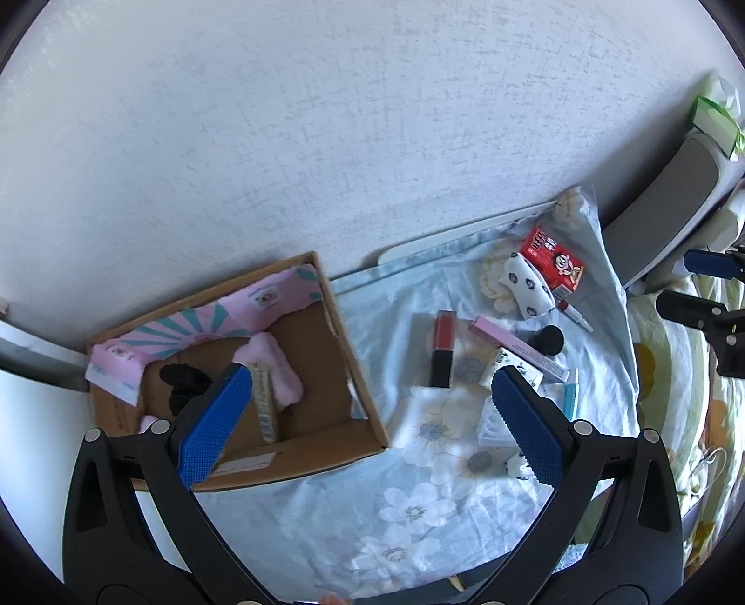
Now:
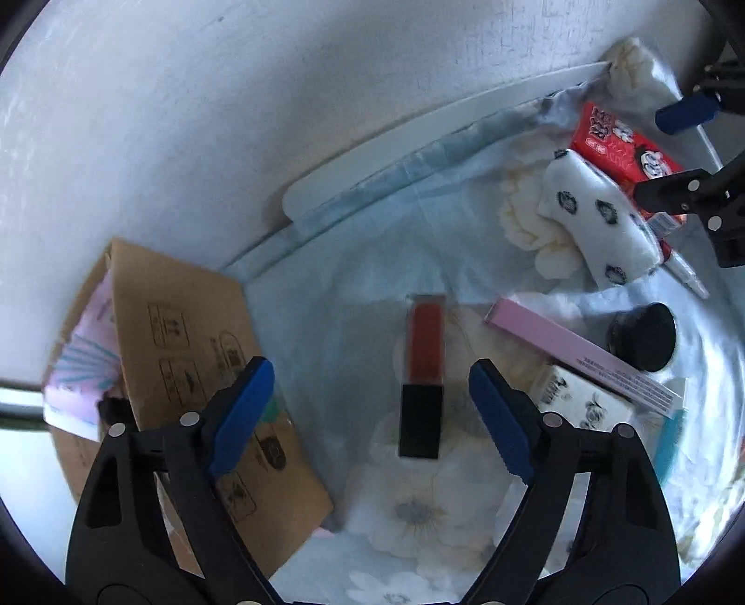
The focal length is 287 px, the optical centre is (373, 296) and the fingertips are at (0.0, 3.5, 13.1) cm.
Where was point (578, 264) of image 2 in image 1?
[515, 307]
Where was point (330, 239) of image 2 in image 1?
[395, 279]
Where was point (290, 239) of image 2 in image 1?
[373, 275]
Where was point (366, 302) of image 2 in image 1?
[413, 312]
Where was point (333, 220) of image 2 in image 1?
[398, 270]
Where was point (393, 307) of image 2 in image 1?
[427, 316]
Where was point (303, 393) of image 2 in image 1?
[373, 358]
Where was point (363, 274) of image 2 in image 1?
[412, 299]
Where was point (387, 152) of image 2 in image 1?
[434, 242]
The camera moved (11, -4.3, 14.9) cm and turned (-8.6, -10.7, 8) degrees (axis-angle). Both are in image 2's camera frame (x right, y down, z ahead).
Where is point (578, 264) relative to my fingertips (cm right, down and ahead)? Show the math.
Match in image 1: (515, 307)
Lens distortion: too large to triangulate
Estimated depth ~ 13.7 cm
Right of the camera ~ 12.1 cm
Down from the camera ~ -1.9 cm
Offset = (right, down, depth) - fingertips = (12.1, -1.9, 13.7) - (0.0, 3.5, 13.1) = (12.1, -5.4, 0.6) cm
If I closed now, would that point be between the fingertips? no
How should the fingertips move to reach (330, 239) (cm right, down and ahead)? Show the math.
Match in image 1: (395, 279)
Lens distortion: small
With the camera's turn undone = (395, 279) rotated by (8.6, 10.7, -8) degrees = (445, 227)
Disparity in x = 445 - 330 = 115 px
Pixels from centre = 445 - 373 = 72 px
Depth = (focal length * move right - pixels from centre * move ahead) / disparity = (287 * 11 - 72 * 14.9) / 115 = (3157 - 1072.8) / 115 = 2084.2 / 115 = 18.1 cm
Right of the camera = (x - centre x) * depth / focal length = (330 - 373) * 18.1 / 287 = -2.7 cm
Down from the camera = (y - centre y) * depth / focal length = (239 - 296) * 18.1 / 287 = -3.6 cm
Offset = (right, down, depth) - fingertips = (-2.7, -3.6, 18.1) - (0.0, 3.5, 13.1) = (-2.7, -7.1, 5.0) cm
If I closed now, would that point be between the fingertips? no
